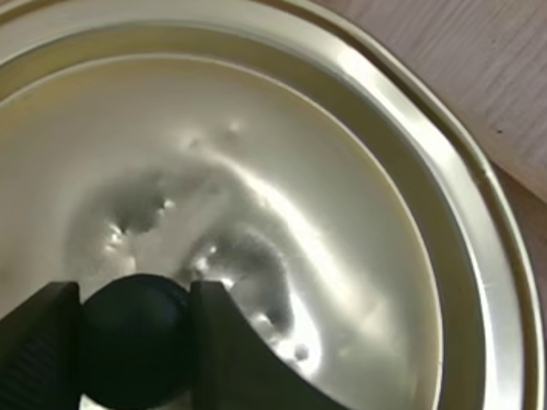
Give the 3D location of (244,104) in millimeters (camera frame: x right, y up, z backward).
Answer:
(-7, 25, -149)

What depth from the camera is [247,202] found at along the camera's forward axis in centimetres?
14.7

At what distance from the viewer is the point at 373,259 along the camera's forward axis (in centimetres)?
15.2

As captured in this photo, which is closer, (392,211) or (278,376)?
(278,376)

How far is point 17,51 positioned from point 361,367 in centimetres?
11.3

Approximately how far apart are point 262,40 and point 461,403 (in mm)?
102

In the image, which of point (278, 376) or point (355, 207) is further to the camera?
point (355, 207)

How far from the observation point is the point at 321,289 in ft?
0.49

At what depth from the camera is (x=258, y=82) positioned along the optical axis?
150 mm

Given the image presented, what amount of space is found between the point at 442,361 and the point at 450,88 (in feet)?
0.37

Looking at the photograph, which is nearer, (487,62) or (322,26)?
(322,26)

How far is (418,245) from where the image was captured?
15.9cm

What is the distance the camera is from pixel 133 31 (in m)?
0.14

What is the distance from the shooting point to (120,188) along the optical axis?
145mm

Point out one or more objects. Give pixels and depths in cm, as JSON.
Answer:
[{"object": "wooden tray", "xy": [538, 5], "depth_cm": 23.9}]

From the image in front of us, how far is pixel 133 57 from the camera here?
0.14m

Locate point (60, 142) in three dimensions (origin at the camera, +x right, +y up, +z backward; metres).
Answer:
(-0.053, 0.015, -0.143)

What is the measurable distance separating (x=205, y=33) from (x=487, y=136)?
11.7 cm
